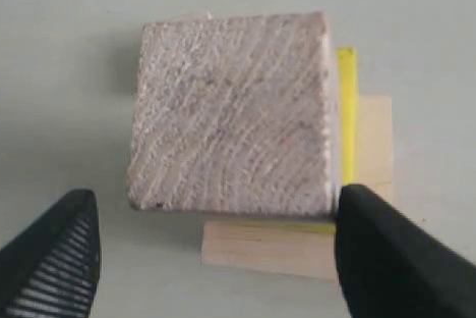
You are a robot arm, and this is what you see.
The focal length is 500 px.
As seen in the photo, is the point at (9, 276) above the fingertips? No.
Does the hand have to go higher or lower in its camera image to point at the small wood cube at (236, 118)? Up.
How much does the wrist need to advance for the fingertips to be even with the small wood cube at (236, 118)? 1.6 cm.
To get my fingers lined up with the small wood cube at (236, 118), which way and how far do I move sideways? 0.5 cm right.
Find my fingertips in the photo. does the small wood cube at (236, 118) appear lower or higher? Higher.
